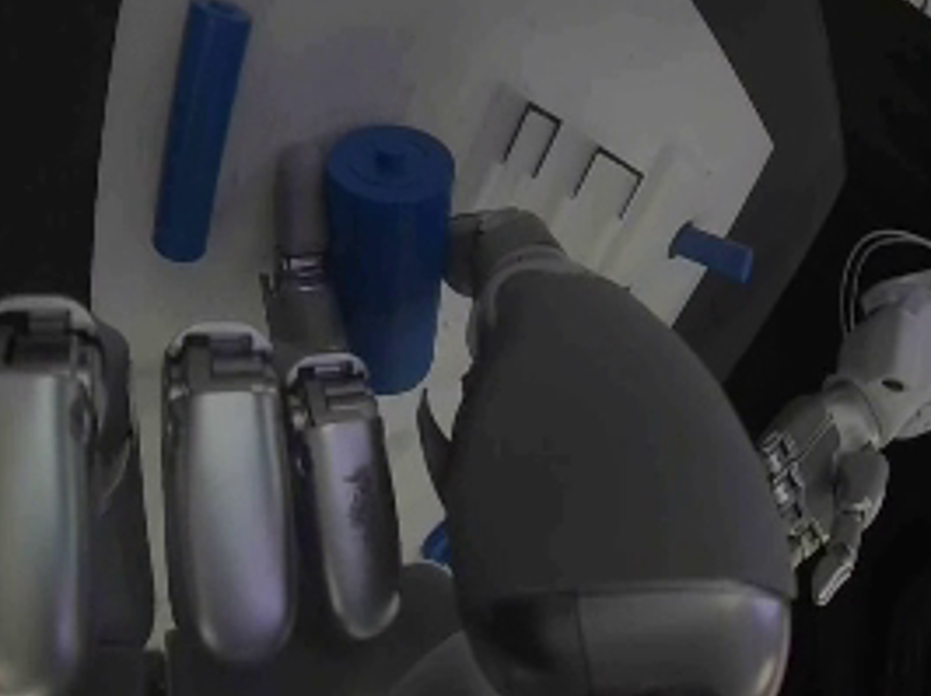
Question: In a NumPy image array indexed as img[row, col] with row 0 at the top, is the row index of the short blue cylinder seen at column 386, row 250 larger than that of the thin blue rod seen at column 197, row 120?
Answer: yes

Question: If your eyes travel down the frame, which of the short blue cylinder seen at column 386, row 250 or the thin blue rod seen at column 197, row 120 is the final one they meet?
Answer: the short blue cylinder

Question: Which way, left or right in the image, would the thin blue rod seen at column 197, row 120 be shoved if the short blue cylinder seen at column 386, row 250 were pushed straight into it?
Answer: left

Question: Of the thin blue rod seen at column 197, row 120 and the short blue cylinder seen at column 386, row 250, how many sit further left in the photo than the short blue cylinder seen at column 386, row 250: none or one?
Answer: one

